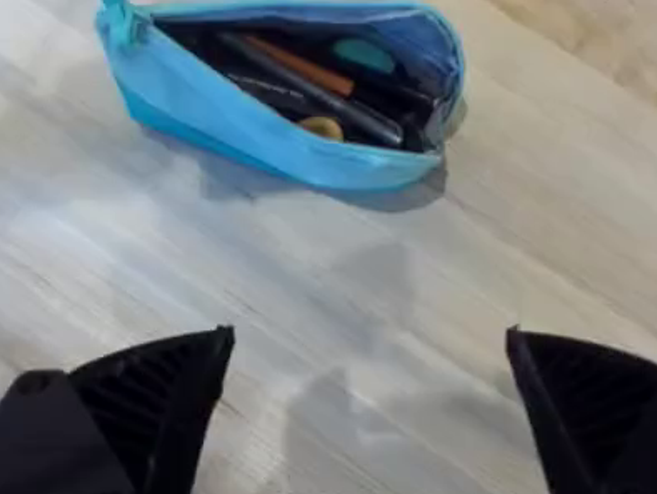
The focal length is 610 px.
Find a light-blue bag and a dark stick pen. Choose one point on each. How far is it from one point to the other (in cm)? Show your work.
Light-blue bag: at (180, 97), depth ~ 38.3 cm
Dark stick pen: at (369, 120), depth ~ 39.0 cm
Offset across the image ~ 11.9 cm
Depth offset = 39.0 - 38.3 = 0.7 cm
Total distance = sqrt(offset across the image**2 + depth offset**2) = sqrt(11.9**2 + 0.7**2) = 11.9 cm
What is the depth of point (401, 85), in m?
0.393
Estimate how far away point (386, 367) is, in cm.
41.1
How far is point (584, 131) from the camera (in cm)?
42.5
